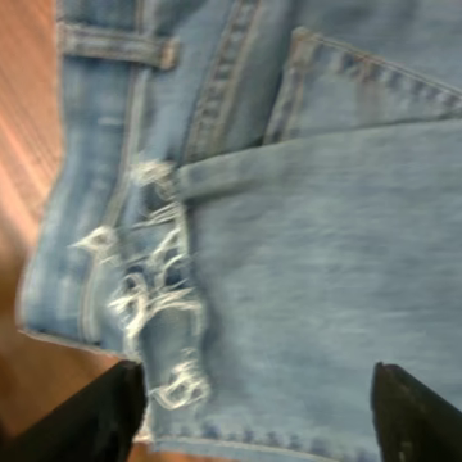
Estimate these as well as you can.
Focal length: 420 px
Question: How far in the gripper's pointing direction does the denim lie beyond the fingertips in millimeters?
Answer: 143 millimeters

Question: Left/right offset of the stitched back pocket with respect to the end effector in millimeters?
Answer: Right 48 millimeters

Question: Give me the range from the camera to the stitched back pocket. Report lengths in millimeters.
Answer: 226 millimeters

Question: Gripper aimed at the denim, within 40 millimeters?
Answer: Nope

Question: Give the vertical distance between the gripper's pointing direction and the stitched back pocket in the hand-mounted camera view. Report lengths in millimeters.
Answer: Up 46 millimeters

